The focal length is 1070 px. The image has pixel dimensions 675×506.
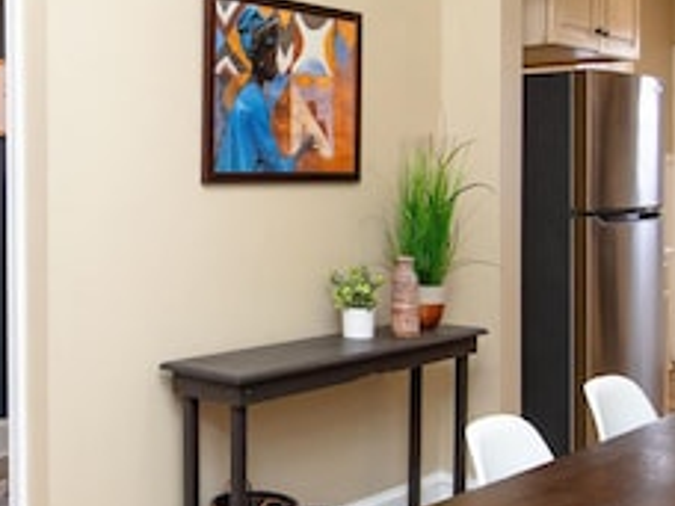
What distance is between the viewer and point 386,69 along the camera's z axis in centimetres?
380

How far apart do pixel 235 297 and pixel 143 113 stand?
64 cm

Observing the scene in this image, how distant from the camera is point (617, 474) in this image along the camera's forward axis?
1985 mm

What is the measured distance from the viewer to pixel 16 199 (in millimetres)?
2618

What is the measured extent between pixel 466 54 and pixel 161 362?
1831mm

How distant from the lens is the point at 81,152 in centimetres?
263

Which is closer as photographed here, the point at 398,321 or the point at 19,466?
the point at 19,466

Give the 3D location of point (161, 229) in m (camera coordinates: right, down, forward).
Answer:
(-0.49, -0.06, 2.88)

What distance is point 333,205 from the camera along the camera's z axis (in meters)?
3.55

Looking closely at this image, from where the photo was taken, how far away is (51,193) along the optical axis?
2557mm

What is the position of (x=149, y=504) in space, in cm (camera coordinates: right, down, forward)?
(-52, 68, 288)

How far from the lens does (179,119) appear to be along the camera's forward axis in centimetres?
292

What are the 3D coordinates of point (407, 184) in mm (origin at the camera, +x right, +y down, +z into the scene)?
(231, -246, 3907)

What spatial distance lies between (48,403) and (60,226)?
1.46 feet

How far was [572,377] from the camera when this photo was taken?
4.22 m

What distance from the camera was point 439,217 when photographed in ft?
12.2

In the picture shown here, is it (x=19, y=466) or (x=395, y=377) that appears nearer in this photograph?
(x=19, y=466)

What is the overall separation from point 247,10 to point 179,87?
1.20ft

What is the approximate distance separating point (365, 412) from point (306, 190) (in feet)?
2.77

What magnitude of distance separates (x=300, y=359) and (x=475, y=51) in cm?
159

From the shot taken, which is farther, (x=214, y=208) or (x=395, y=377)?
(x=395, y=377)
